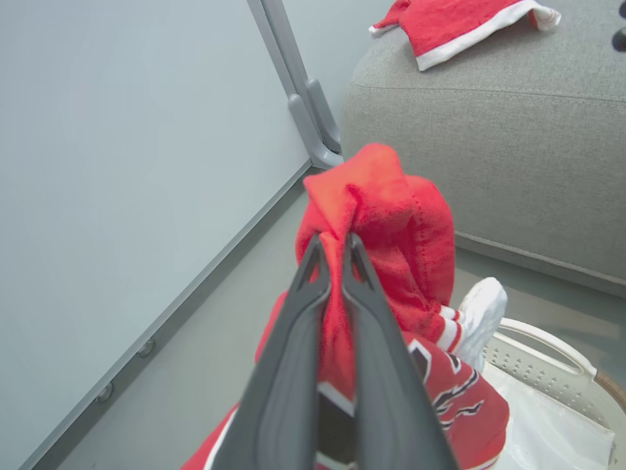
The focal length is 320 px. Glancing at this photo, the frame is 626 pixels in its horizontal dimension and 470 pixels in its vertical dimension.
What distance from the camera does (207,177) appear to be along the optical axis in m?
0.61

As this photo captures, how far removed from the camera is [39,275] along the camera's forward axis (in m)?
0.45

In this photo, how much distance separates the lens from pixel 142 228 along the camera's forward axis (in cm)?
54.6

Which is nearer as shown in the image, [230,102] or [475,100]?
[475,100]

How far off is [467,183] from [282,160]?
444mm

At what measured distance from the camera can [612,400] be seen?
28.0 centimetres

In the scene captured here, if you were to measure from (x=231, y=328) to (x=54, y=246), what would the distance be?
0.33 metres

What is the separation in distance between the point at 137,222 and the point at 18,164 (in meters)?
0.17

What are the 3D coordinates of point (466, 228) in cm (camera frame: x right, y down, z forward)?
(22.6, -0.9, 45.7)

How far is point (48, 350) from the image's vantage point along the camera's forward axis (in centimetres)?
49.0

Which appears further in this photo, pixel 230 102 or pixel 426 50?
pixel 230 102

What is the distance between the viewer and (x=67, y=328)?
0.50m

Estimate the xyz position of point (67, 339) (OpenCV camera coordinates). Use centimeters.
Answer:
(-38.7, 16.5, 50.6)

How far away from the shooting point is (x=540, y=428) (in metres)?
0.34

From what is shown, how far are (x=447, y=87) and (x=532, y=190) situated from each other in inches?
6.08

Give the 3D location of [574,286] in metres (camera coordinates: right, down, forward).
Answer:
(0.409, 0.082, 0.473)

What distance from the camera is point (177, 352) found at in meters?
0.65

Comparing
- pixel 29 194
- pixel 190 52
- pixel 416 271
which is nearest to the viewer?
pixel 416 271

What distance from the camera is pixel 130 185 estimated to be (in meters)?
0.51

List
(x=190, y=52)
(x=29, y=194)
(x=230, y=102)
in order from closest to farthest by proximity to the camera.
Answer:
(x=29, y=194)
(x=190, y=52)
(x=230, y=102)

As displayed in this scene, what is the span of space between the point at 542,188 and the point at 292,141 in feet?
1.74

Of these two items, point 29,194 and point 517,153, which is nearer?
point 517,153

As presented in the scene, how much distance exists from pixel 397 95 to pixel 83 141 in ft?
1.44
